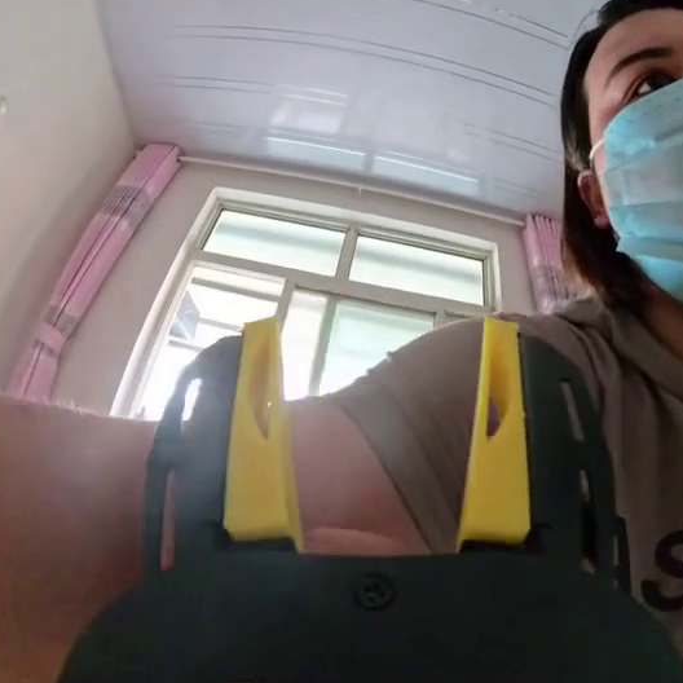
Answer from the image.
I'm trying to figure out if the point at (458, 66) or the point at (91, 151) is closer to the camera. Which? Format: JSON
=> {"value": "point at (458, 66)"}
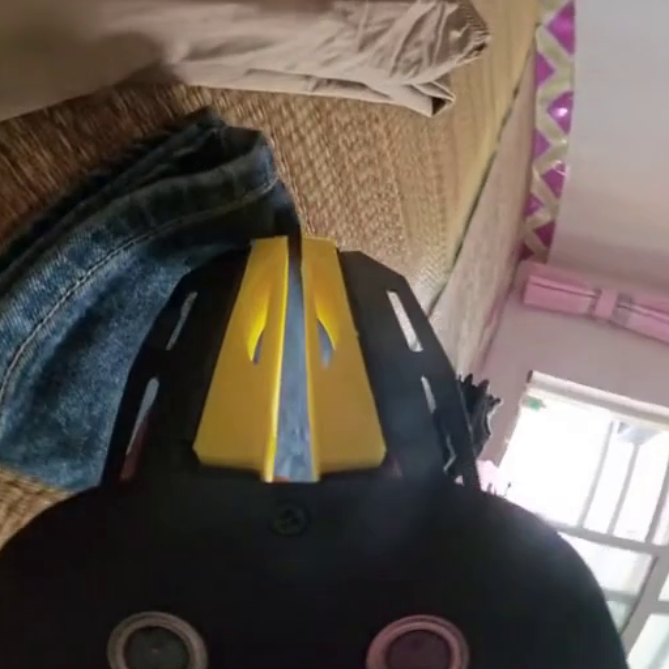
I'm trying to figure out if the point at (123, 7) or the point at (541, 59) is closer to the camera. Which? Format: JSON
=> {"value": "point at (123, 7)"}
